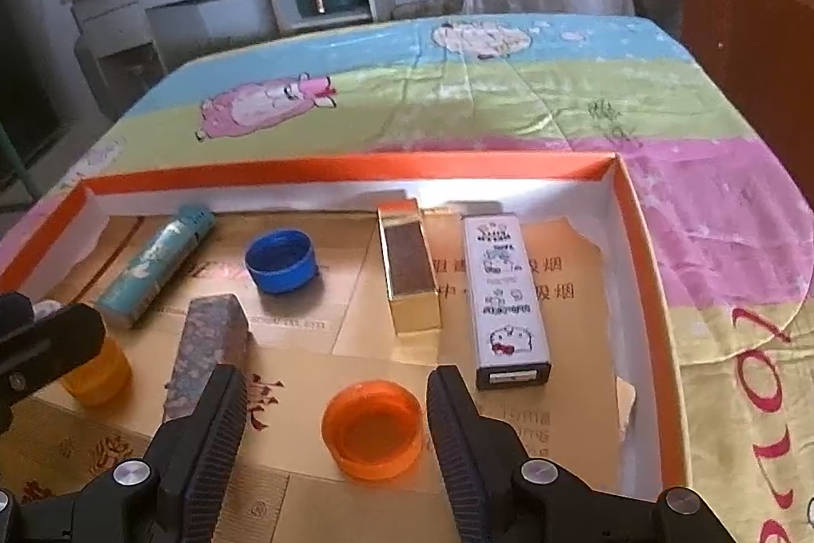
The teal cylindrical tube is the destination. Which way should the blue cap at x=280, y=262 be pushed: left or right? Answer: Left.
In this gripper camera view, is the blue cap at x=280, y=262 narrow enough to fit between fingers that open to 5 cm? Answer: Yes.
